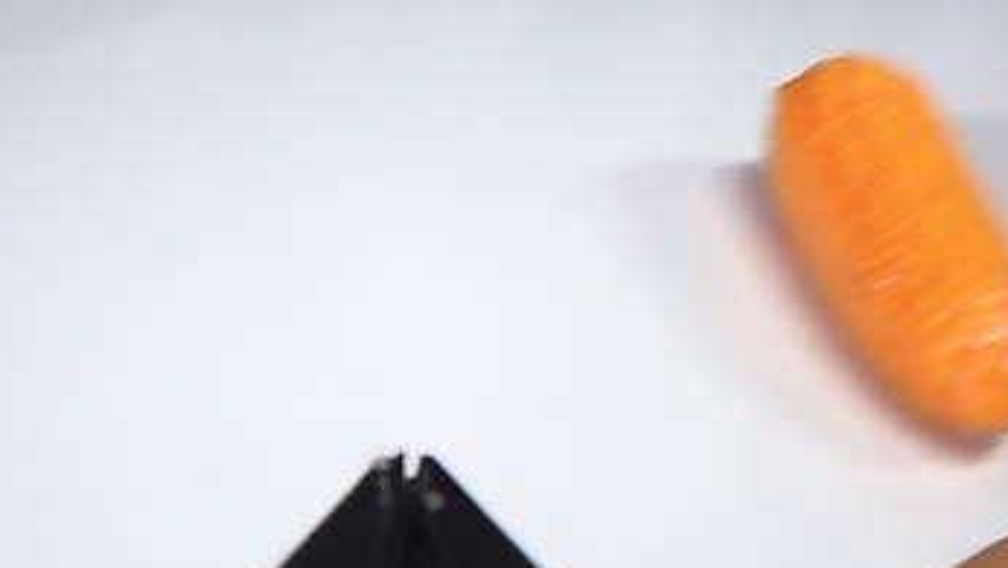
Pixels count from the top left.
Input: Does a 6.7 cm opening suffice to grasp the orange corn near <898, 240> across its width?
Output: Yep
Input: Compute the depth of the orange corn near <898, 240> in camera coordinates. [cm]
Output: 32.5 cm from the camera.
